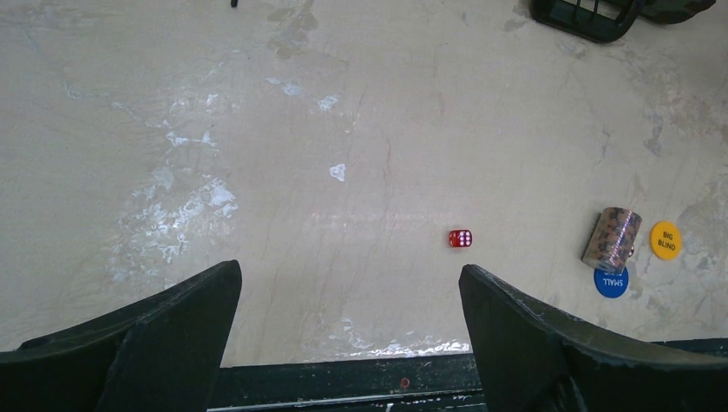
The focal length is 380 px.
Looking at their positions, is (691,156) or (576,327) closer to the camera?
(576,327)

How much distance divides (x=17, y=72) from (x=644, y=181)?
2.184ft

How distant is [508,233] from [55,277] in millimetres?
423

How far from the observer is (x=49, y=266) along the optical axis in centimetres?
29.9

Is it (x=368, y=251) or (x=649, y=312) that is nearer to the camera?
(x=368, y=251)

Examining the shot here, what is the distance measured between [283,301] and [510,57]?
1.209ft

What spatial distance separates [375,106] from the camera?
38.4 cm

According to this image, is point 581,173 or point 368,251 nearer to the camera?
point 368,251

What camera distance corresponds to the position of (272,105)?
14.05 inches

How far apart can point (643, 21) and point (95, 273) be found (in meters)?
0.696

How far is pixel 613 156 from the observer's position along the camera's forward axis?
1.509 ft

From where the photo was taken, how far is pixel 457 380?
0.382 m

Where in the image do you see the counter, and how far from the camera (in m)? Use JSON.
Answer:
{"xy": [343, 101], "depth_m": 0.375}

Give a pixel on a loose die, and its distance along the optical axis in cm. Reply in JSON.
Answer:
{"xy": [459, 239], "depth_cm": 38.0}

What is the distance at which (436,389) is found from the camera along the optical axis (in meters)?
0.375

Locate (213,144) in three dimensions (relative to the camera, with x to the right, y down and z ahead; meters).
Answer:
(-0.137, -0.056, 0.340)

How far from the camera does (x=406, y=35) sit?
0.400 metres

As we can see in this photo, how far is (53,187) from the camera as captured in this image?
0.304 metres

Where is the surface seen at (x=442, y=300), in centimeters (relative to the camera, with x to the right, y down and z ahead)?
(8.1, 9.7, 38.4)
